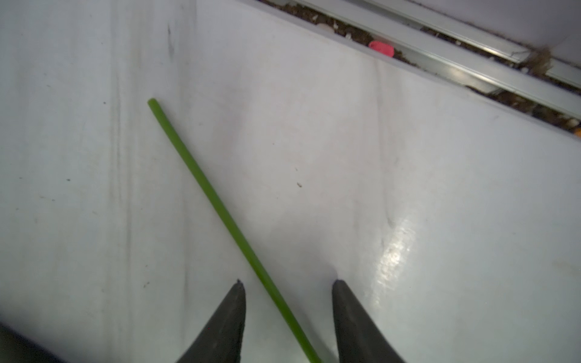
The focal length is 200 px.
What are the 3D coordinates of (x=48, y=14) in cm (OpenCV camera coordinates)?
(-13.6, -8.6, 11.5)

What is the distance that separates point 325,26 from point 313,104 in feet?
0.186

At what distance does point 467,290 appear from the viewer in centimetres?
9.4

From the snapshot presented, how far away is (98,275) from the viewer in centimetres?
10.9

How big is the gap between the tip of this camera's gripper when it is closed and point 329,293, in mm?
20

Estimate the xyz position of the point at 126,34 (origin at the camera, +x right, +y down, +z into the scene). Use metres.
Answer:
(-0.088, -0.073, 0.111)

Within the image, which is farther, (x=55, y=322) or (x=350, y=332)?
(x=55, y=322)

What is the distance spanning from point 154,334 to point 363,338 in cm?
10.6

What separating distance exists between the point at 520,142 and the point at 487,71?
42 mm

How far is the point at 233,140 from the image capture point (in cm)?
10.4

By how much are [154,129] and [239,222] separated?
6.5 cm

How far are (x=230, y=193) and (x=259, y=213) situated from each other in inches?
0.71

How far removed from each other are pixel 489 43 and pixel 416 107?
0.076 metres

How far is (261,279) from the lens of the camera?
3.95 inches

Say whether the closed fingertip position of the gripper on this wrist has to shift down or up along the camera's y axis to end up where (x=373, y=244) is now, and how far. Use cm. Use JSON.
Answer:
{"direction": "up", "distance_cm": 2.1}

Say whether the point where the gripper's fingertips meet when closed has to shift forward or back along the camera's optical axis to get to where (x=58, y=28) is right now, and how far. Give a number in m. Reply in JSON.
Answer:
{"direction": "forward", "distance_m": 0.019}

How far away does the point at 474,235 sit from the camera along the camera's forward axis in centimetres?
9.4

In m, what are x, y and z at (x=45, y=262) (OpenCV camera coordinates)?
(-0.133, 0.044, 0.112)

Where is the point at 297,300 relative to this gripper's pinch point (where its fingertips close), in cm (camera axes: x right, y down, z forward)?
(0.5, 0.6, 0.4)

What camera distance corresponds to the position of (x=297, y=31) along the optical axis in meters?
0.103

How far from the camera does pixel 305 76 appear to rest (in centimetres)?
10.2

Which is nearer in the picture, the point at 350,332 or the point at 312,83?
the point at 350,332

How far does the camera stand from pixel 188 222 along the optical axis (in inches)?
4.15

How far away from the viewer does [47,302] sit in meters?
0.111
